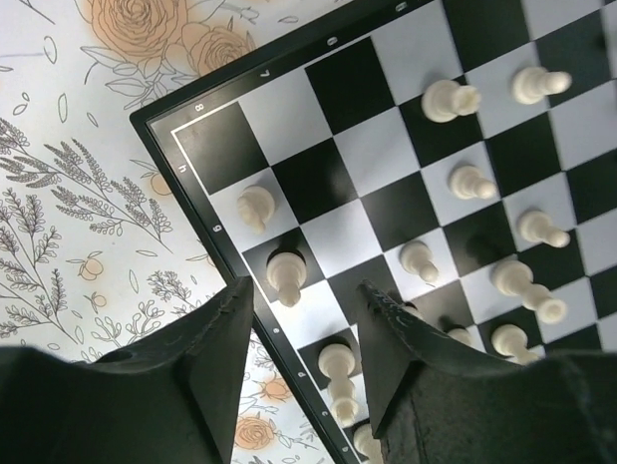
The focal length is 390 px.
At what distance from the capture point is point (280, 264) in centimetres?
18.4

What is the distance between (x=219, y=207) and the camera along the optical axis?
182 mm

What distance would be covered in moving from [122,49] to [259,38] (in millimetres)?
62

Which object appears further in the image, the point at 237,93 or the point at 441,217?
the point at 441,217

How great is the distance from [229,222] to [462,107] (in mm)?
111

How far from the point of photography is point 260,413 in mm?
243

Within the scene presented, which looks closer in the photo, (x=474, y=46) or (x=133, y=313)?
(x=474, y=46)

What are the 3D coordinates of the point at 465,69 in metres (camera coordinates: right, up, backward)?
(0.069, 0.072, -0.171)

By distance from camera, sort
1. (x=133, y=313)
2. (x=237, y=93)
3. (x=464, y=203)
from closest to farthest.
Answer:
(x=237, y=93)
(x=464, y=203)
(x=133, y=313)

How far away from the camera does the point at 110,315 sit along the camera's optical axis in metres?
0.214

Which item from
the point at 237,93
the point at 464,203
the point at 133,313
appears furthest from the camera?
the point at 133,313

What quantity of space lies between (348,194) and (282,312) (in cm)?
7.0

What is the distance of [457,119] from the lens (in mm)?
177

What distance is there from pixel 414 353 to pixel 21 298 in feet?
0.722

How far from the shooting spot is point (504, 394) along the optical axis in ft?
0.145

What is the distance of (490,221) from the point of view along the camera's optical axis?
0.635 ft

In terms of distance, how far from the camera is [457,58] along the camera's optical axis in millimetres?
169

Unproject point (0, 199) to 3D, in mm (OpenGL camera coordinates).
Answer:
(-153, 16, -191)

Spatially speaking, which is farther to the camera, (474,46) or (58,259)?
(58,259)

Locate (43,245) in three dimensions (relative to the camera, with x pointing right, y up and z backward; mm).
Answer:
(-138, -7, -199)

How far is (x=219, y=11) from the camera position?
172 millimetres

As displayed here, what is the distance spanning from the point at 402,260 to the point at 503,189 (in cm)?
6.0
